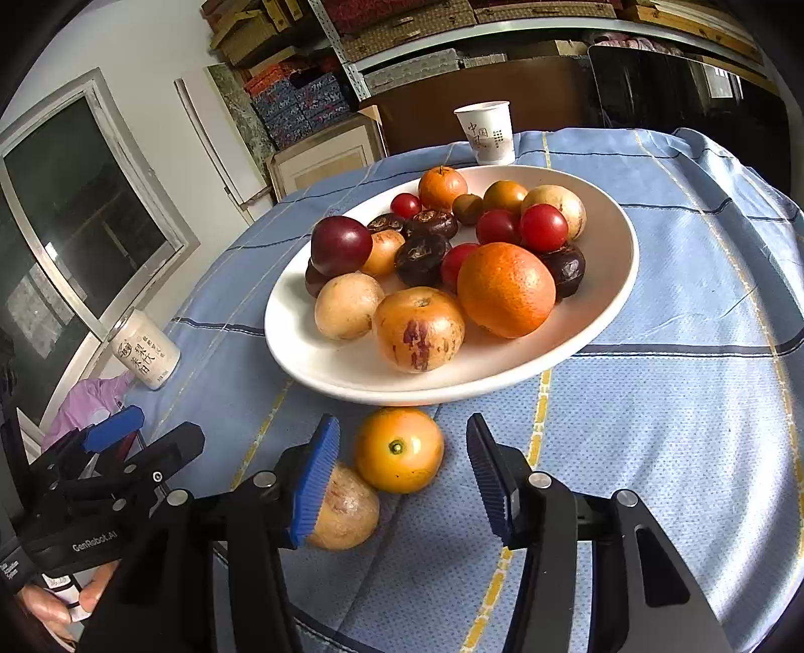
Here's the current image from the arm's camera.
Question: How much distance lies between the orange-yellow fruit @ (506, 289) and the white plate @ (350, 370), point to point?
Options: 9.5 centimetres | 16.7 centimetres | 5.4 centimetres | 29.4 centimetres
Answer: 9.5 centimetres

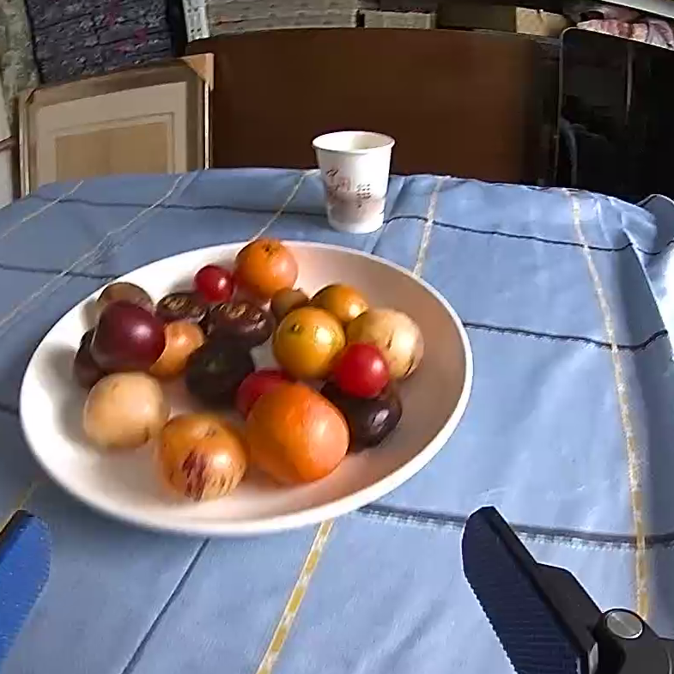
Question: How much distance lies between the yellow-orange round fruit @ (266, 268) and the plate @ (118, 485), point to point?
Options: 18.1 centimetres | 69.6 centimetres | 35.5 centimetres
Answer: 18.1 centimetres

